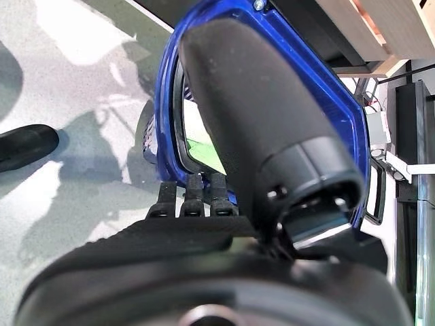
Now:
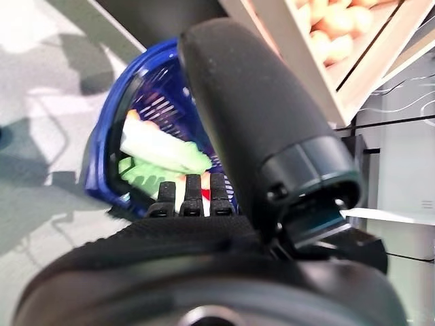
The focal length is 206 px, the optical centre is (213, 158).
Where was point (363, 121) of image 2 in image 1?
[420, 63]
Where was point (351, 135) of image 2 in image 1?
[407, 83]
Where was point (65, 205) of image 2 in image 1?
[128, 197]
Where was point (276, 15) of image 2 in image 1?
out of view
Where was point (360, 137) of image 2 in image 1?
[420, 83]
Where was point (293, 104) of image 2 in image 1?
on the gripper
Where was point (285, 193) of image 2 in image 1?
on the gripper
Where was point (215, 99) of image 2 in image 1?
on the gripper
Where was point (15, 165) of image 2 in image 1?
[78, 165]
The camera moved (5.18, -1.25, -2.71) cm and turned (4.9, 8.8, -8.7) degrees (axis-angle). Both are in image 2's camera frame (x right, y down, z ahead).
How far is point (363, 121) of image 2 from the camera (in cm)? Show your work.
In image 1: (420, 63)
Lens distortion: small
Without the rotation = (420, 63) rotated by (-4.9, -8.8, 8.7) degrees = (369, 119)
Shift in x = 369 - 363 = 6 px, too small to triangulate
Depth ≈ 148.0 cm
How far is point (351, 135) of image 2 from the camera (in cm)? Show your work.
In image 1: (407, 83)
Lens distortion: small
Without the rotation = (407, 83) rotated by (-4.9, -8.8, 8.7) degrees = (358, 134)
Shift in x = 358 - 351 = 7 px, too small to triangulate
Depth ≈ 154.0 cm
